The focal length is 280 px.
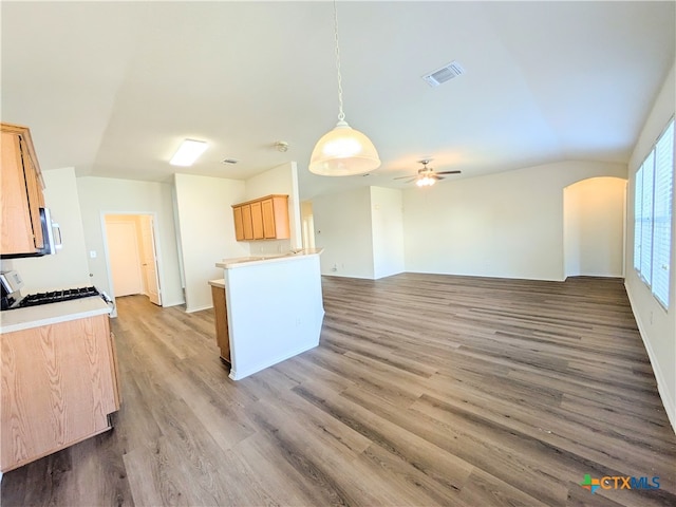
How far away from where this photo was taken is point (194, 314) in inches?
211

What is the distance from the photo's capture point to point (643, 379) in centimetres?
243

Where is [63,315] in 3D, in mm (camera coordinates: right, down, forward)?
(-1919, 432, 1967)

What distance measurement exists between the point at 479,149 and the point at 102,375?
578 centimetres

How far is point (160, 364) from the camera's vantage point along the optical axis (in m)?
3.23

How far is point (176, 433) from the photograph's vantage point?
2.08m

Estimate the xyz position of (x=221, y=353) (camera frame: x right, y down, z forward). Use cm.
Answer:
(-139, 119, 334)

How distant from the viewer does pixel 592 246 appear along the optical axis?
7055 mm

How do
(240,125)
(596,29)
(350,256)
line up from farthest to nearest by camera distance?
(350,256), (240,125), (596,29)

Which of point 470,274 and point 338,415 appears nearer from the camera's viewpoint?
point 338,415

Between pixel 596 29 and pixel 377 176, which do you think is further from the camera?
pixel 377 176

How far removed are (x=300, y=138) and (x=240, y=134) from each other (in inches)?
31.5

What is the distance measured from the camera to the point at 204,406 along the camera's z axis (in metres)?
2.41

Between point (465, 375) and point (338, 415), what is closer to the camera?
point (338, 415)

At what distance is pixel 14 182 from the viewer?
182 cm

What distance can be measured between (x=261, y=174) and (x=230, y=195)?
92cm

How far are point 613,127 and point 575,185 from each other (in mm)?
3839

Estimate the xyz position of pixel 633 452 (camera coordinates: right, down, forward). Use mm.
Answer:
(1780, 1201, 1694)

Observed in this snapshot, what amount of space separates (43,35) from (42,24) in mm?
99

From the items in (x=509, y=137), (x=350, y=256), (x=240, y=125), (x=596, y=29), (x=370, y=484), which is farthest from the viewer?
(x=350, y=256)

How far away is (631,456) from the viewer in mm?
1665

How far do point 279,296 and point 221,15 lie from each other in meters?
2.50

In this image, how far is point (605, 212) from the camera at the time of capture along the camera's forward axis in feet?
22.4
